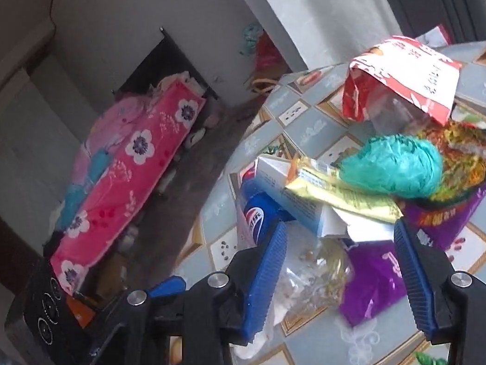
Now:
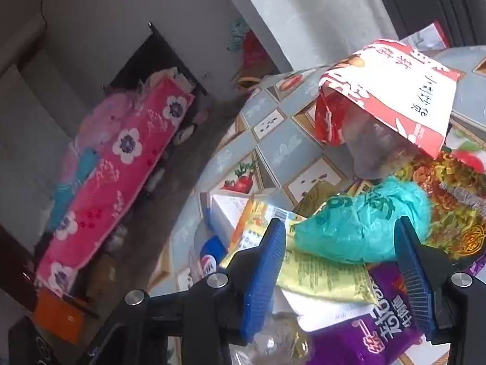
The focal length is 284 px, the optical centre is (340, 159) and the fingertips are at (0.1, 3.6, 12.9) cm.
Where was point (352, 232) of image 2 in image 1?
[388, 158]
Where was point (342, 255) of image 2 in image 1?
[379, 181]
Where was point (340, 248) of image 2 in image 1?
[378, 173]
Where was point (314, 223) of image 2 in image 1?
[357, 157]
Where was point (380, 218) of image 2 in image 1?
[407, 152]
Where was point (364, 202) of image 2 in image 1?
[395, 139]
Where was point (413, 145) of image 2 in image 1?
[425, 115]
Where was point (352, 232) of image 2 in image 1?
[388, 158]
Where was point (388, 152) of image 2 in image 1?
[404, 123]
